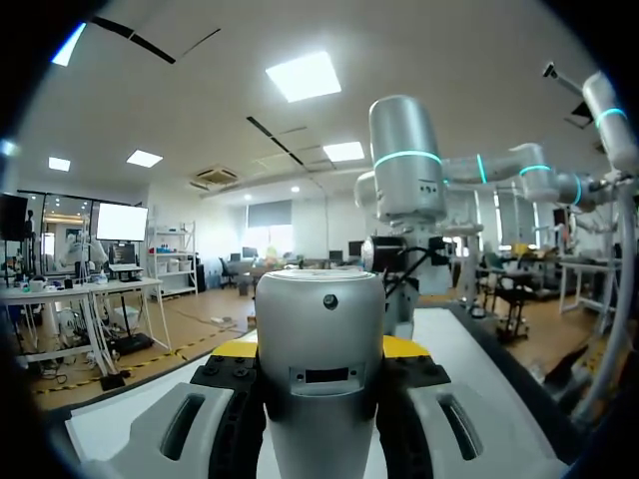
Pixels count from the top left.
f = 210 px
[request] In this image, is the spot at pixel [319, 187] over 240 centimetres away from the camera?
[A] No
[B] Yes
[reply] B
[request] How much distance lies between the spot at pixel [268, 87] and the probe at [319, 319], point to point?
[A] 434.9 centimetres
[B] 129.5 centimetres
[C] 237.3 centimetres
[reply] C
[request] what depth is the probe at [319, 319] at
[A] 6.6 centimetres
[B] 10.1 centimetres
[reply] A
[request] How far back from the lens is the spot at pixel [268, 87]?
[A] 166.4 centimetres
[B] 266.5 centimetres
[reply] A
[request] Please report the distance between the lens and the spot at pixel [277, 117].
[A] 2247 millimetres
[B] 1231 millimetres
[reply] A
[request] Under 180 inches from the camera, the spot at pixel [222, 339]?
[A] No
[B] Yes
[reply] B
